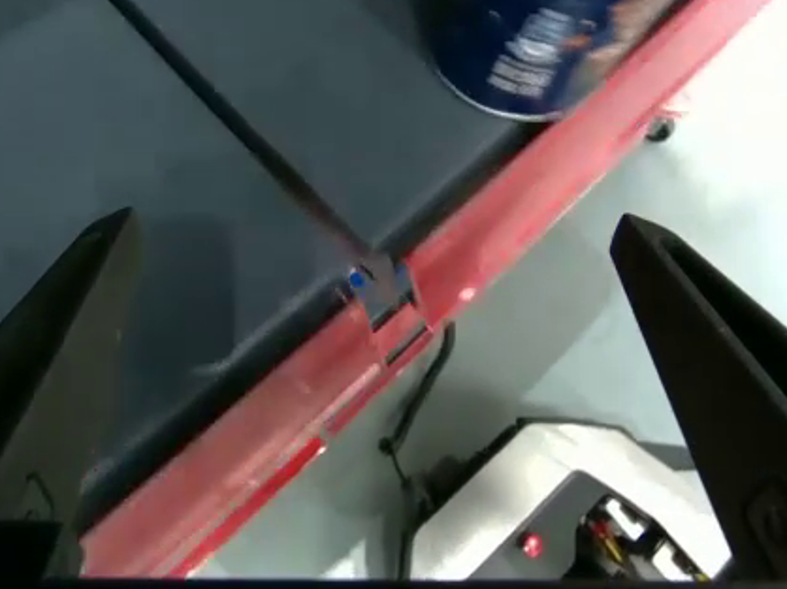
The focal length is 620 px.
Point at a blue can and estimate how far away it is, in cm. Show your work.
Position in the image: (554, 6)
Edges: (449, 15), (656, 15)
Apparent size = 656 - 449 = 207 px
Actual size ≈ 5.9 cm
Depth = focal length * actual size / apparent size = 620 * 5.9 / 207 = 17.7 cm
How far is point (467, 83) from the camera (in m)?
0.21
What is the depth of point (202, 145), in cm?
20.9
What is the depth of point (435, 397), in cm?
113.8
